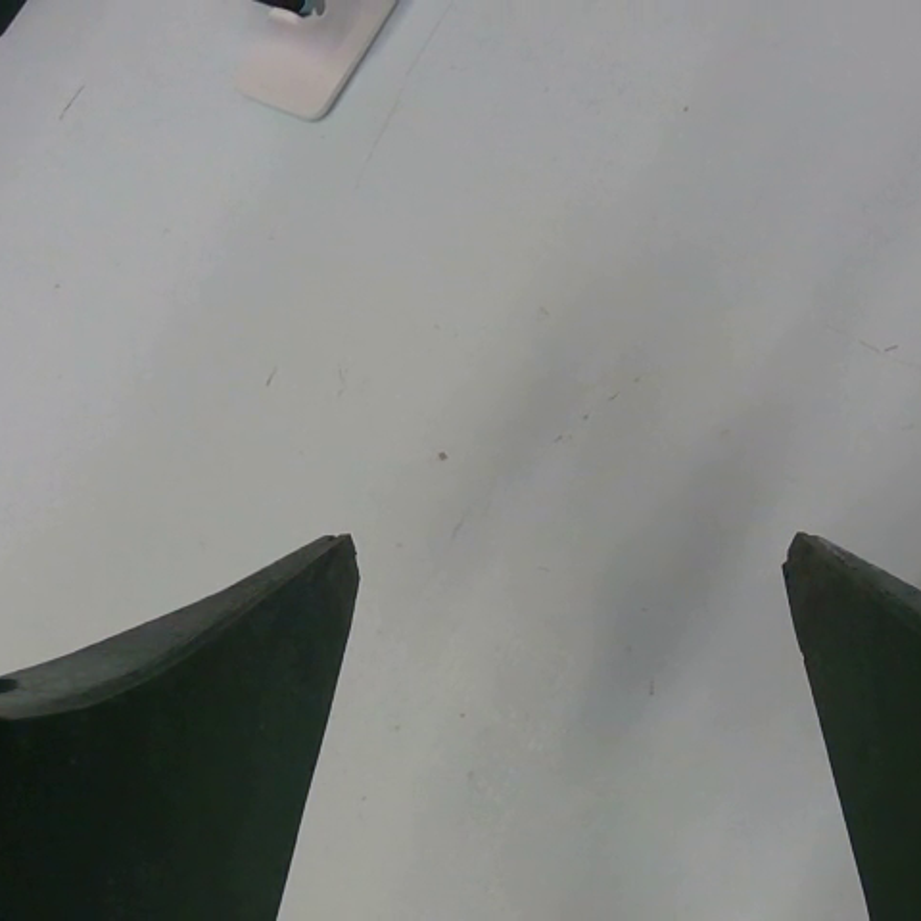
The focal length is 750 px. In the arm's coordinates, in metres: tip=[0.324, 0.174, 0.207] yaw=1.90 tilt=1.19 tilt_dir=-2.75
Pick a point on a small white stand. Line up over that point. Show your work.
Small white stand: pixel (304, 58)
Spot straight below the gripper: (639, 628)
Gap right in the image ≈ -0.182 m
Gap up in the image ≈ 0.320 m
Image right, in the arm's axes = (cos(yaw), sin(yaw)) = (cos(1.90), sin(1.90)) = (-0.323, 0.946)
Image up, in the arm's axes = (-sin(yaw), cos(yaw)) = (-0.946, -0.323)
Move = gap right · image right + gap up · image up = -0.182 · (-0.323, 0.946) + 0.320 · (-0.946, -0.323) = (-0.244, -0.276) m
Goal = tip + move = (0.324, 0.174) + (-0.244, -0.276) = (0.080, -0.102) m
Distance to move = √((-0.244)² + (-0.276)²) = 0.368 m
Lined up to begin with (within 0.02 m)? 0.368 ≥ 0.02, so no
